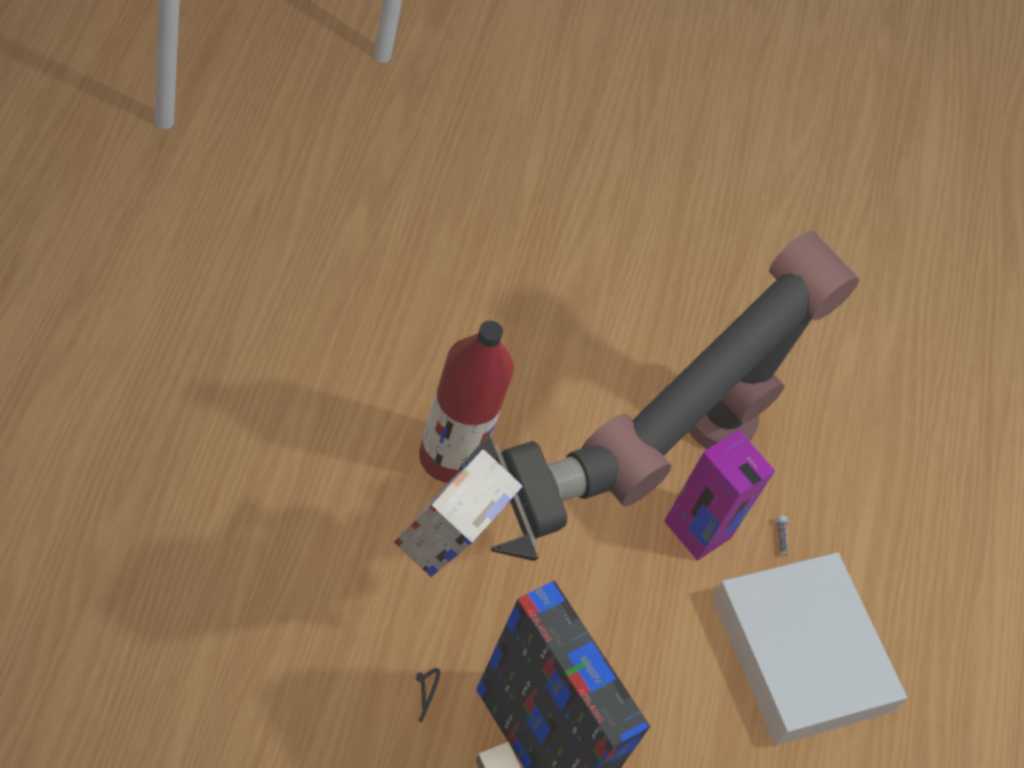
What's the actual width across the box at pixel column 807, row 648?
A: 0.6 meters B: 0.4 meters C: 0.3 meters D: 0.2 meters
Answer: D: 0.2 meters
